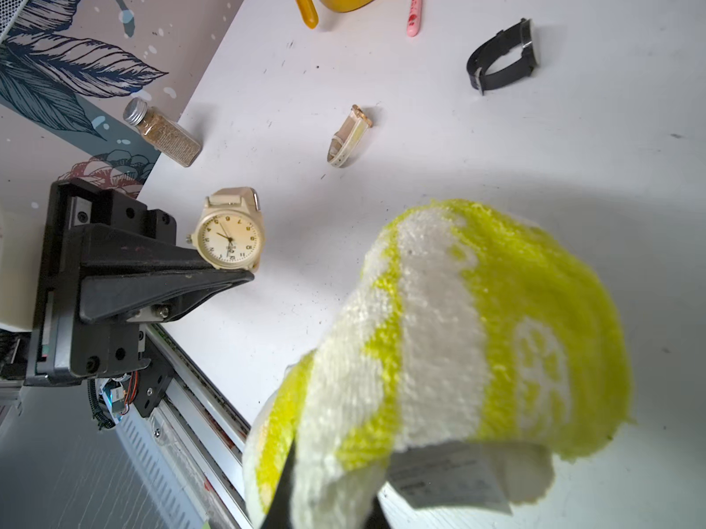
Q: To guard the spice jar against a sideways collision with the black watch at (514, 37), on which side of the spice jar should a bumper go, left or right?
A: right
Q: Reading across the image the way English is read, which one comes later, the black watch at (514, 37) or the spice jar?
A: the black watch
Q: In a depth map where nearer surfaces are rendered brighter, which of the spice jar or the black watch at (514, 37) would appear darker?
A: the spice jar
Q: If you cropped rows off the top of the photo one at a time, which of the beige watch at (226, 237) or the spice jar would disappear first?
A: the spice jar
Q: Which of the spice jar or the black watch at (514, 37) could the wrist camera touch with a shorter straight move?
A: the black watch
